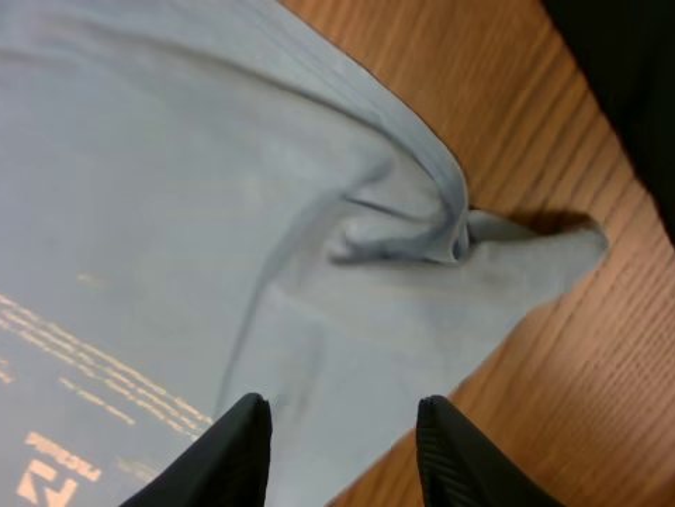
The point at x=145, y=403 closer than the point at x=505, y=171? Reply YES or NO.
NO.
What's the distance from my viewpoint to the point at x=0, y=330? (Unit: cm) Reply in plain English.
That's 29.4 centimeters.
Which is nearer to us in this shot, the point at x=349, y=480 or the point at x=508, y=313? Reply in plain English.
The point at x=508, y=313, it seems.
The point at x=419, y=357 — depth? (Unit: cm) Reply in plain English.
Maybe 25.4 centimeters.
